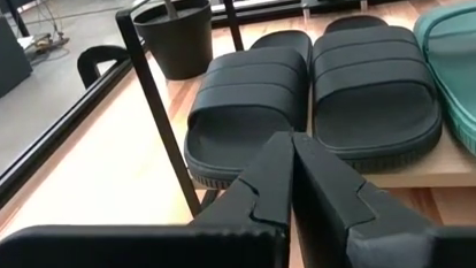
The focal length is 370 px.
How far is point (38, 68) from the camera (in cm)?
372.7
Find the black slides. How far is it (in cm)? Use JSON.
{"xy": [353, 90], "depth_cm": 28.2}
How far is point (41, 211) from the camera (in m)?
0.366
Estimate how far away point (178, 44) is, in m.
0.542
